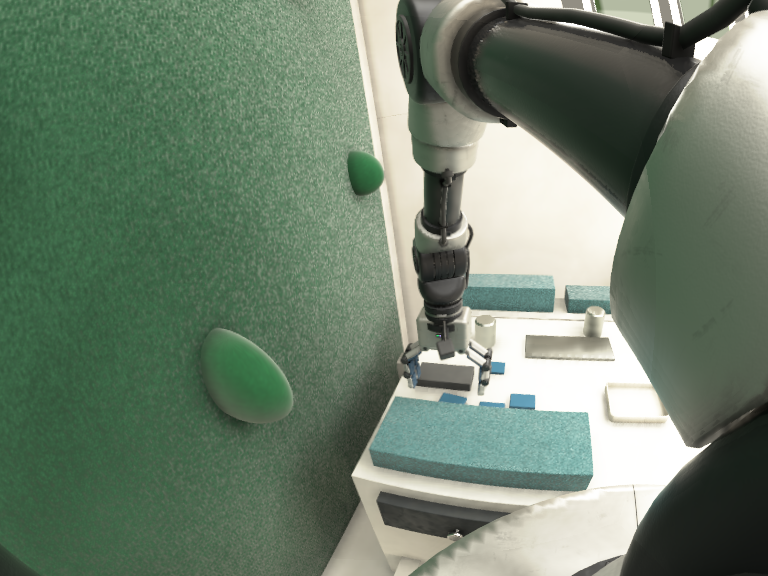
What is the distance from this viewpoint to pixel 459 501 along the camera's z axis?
467 millimetres

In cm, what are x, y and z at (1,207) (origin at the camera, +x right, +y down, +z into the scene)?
(-39.0, -8.2, 18.9)

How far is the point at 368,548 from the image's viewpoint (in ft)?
2.76

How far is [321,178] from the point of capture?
0.78 meters

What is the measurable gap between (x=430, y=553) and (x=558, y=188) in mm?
1494

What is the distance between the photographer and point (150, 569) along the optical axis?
1.031 ft

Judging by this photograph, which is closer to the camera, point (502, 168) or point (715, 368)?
point (715, 368)

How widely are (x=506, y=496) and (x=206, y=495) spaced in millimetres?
486

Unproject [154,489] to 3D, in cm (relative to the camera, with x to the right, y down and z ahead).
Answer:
(-33.1, 29.0, 36.3)

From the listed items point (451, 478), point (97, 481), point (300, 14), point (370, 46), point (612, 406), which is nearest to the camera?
point (97, 481)

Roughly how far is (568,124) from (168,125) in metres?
0.50

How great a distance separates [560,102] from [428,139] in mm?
238

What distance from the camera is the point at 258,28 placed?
0.51m

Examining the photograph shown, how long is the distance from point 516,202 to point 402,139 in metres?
0.62

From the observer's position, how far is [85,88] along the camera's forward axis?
0.838 ft

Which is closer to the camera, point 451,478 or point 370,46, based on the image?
point 451,478

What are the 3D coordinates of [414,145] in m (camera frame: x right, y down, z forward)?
(0.033, -0.152, 0.348)

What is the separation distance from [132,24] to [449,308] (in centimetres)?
64.1

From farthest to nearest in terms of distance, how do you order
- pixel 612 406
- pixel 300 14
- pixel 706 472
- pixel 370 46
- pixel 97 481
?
pixel 370 46, pixel 300 14, pixel 612 406, pixel 97 481, pixel 706 472

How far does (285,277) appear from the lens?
67.1 cm

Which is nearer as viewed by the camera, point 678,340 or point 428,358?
point 678,340

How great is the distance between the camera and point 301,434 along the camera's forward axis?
720 mm

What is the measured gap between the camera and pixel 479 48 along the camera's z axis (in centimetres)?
14.3
